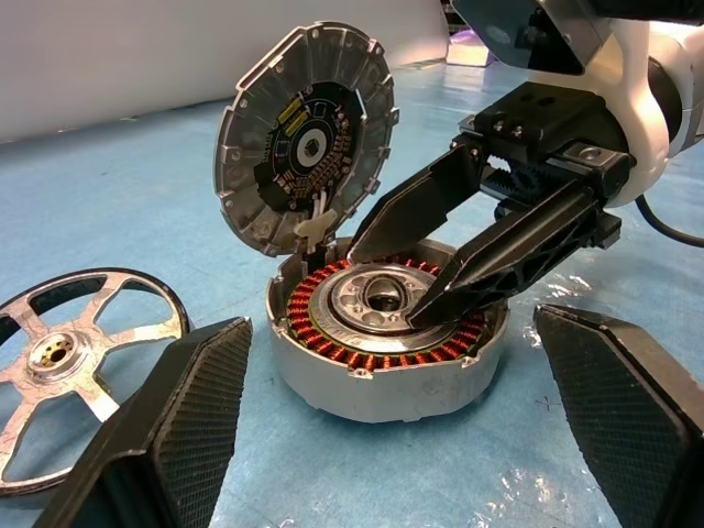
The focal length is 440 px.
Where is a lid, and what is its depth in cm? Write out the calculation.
Pixel: (301, 151)
Opposite edges: (266, 254), (342, 24)
Size in the image = sqrt((342 - 266)^2 + (254 - 24)^2) = 242 px
True size: about 8.9 cm
Depth = focal length * true size / size in the image = 440 * 8.9 / 242 = 16.2 cm
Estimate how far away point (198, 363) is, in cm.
7.8
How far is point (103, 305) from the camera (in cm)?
15.7
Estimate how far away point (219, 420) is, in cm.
8.4
